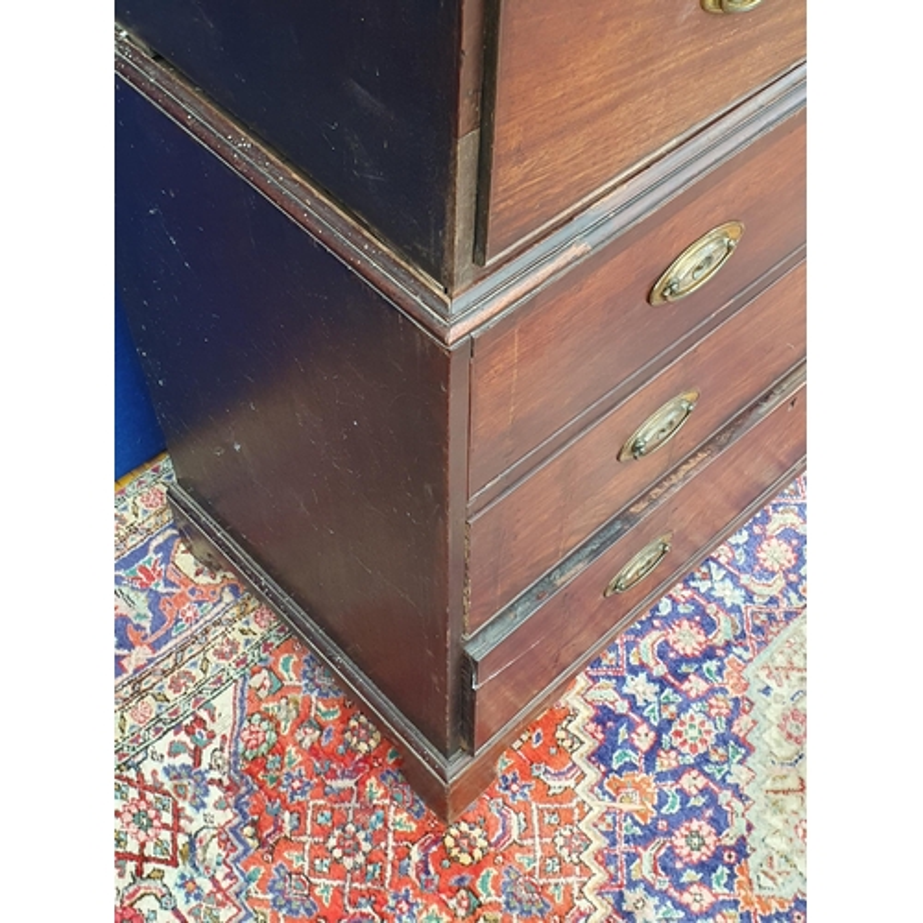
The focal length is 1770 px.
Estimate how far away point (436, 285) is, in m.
1.114
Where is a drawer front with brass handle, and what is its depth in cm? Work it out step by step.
Position in the image: (635, 301)
Endpoints: (469, 471), (802, 161)
Size in pixels = √((802 - 469)² + (471 - 161)²) = 455 px
Real size ≈ 32.1 cm
Distance from the camera = focal length × real size / size in pixels = 1770 × 32.1 / 455 = 124.9 cm
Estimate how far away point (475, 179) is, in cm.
106.6
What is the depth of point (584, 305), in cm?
119.9
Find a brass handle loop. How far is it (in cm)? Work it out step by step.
Position in the image: (696, 264)
Endpoints: (650, 303), (741, 224)
Size in pixels = √((741 - 650)² + (303 - 224)²) = 121 px
Real size ≈ 8.7 cm
Distance from the camera = focal length × real size / size in pixels = 1770 × 8.7 / 121 = 127.3 cm
